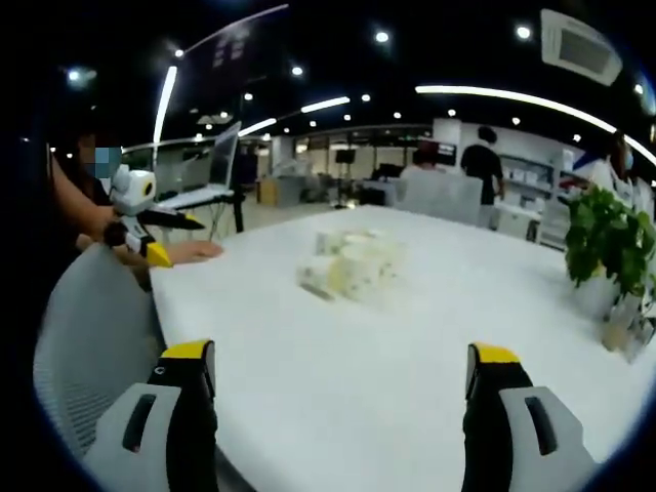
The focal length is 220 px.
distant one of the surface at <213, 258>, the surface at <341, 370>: surface at <213, 258>
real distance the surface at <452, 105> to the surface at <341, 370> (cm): 529.4
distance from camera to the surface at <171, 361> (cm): 6.4
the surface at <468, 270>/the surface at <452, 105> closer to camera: surface at <468, 270>
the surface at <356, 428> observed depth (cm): 15.3
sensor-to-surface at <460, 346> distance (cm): 25.0
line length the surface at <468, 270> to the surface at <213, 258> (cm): 67.1
